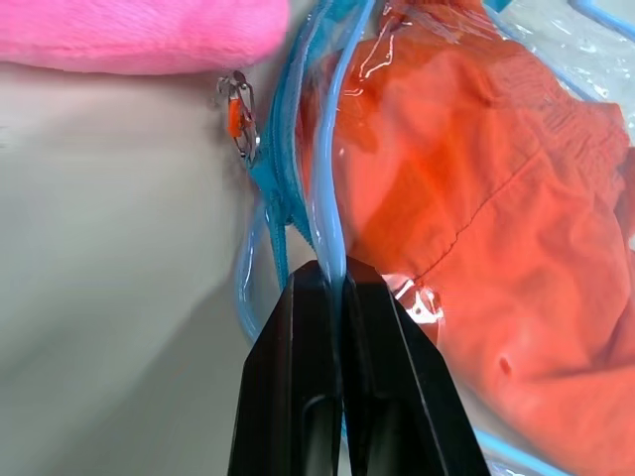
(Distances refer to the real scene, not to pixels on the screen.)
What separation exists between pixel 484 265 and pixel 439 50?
0.079 meters

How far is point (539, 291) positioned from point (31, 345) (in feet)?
0.456

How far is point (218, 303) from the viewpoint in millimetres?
102

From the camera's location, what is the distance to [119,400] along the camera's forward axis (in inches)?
3.37

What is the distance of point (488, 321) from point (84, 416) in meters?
0.106

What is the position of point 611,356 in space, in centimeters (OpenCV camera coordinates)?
(9.5, 3.7, 12.1)

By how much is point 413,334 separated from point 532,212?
0.087 metres

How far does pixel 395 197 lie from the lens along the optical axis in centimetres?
11.3

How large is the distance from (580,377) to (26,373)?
0.484 ft

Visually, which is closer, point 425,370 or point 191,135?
point 425,370

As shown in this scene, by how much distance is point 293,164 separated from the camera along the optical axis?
99 millimetres

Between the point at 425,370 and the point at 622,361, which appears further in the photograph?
the point at 622,361

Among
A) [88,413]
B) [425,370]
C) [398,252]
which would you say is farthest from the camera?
[398,252]

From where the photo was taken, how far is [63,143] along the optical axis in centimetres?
9.9

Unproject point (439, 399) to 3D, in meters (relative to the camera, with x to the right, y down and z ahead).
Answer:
(0.020, 0.025, 0.060)

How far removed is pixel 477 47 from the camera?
150 mm

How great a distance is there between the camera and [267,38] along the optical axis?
0.111 metres

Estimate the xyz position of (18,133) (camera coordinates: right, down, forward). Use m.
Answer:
(-0.072, -0.026, 0.095)

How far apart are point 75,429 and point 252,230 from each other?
0.060 meters

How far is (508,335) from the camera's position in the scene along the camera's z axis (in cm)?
11.4

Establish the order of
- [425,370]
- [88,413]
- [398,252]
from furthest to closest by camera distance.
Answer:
[398,252]
[88,413]
[425,370]

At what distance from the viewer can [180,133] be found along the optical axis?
115 millimetres
